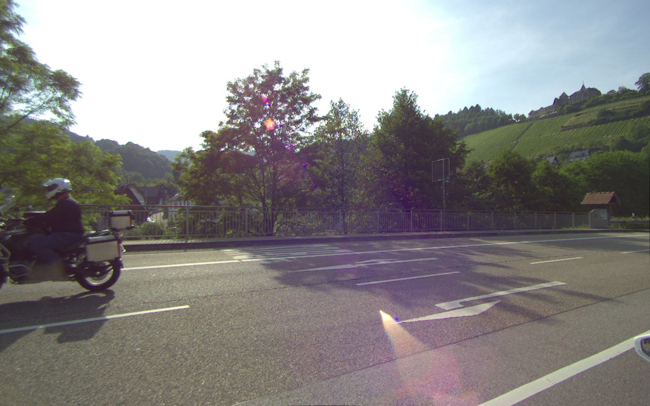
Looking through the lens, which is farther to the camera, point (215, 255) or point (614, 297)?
point (215, 255)

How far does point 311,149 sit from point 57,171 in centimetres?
1156

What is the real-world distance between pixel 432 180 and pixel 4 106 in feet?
81.7

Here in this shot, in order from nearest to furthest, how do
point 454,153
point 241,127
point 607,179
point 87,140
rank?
1. point 87,140
2. point 241,127
3. point 454,153
4. point 607,179

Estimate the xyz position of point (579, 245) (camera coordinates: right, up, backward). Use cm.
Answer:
(1016, -154, -1344)

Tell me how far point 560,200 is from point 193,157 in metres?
59.7

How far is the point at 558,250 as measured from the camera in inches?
457

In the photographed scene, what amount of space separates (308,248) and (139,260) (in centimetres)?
571

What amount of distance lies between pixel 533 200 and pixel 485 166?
27.1 feet

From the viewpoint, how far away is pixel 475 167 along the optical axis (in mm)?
42572

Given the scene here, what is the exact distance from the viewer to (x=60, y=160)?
13597 millimetres

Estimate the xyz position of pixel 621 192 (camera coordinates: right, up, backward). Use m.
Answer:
(65.56, 2.76, -74.30)

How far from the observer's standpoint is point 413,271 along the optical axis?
24.6ft

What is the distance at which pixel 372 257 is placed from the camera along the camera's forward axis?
30.6ft

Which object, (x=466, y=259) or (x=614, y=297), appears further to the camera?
(x=466, y=259)

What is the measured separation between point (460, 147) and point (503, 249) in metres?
21.3

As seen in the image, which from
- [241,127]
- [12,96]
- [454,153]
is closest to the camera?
[12,96]

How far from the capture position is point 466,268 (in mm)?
8042

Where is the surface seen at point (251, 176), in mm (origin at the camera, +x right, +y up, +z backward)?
(-4713, 1713, -20619)

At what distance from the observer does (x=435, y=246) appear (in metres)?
12.0

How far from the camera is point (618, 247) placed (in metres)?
12.9

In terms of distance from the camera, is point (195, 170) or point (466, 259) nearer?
point (466, 259)

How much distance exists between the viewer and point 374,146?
2477cm
